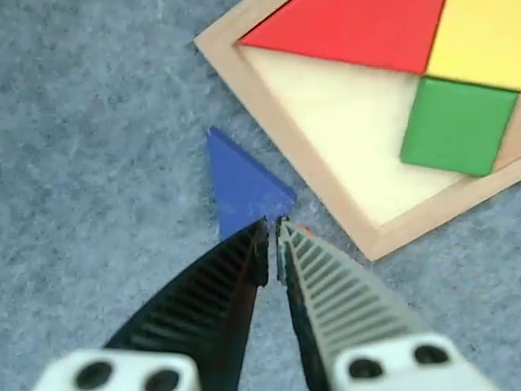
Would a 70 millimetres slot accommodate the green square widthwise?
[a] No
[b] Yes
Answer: b
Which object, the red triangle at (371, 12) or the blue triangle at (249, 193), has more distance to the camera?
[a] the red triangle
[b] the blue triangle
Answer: b
